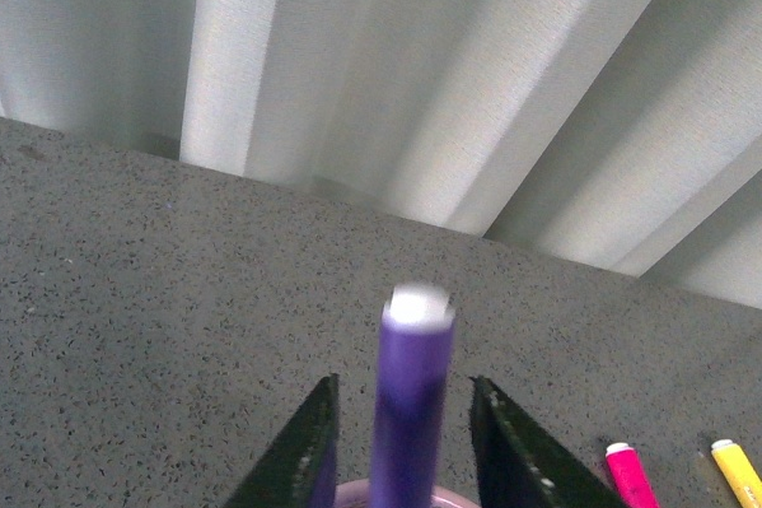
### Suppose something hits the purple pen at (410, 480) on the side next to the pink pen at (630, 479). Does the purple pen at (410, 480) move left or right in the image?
left

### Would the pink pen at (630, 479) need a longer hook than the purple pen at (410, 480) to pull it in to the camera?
yes

